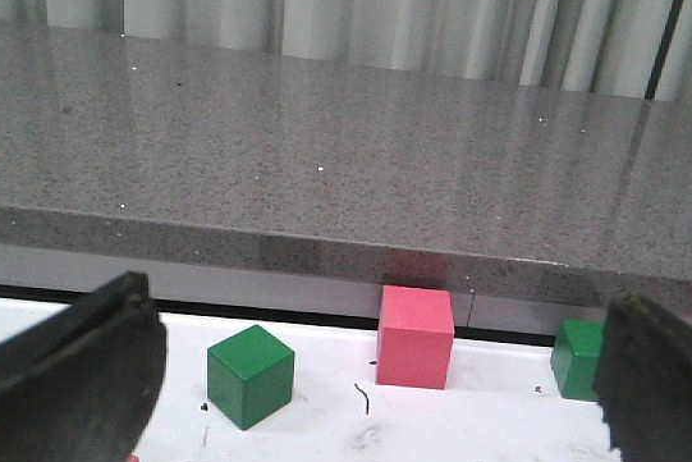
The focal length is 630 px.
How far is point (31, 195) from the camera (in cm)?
56.1
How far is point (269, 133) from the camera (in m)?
0.760
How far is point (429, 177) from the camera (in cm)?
70.0
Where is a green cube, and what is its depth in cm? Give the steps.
Pixel: (248, 364)
Edge pixels: (210, 400), (289, 348)
Apparent size = √((289 - 210)² + (400 - 348)²) = 95 px
Physical size ≈ 7.3 cm
Distance from the camera = focal length · physical size / apparent size = 630 · 7.3 / 95 = 48.4 cm
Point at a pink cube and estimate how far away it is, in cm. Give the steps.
Pixel: (416, 325)
Edge pixels: (410, 385), (420, 289)
Apparent size = √((420 - 410)² + (385 - 289)²) = 97 px
Physical size ≈ 8.0 cm
Distance from the camera = focal length · physical size / apparent size = 630 · 8.0 / 97 = 52.0 cm
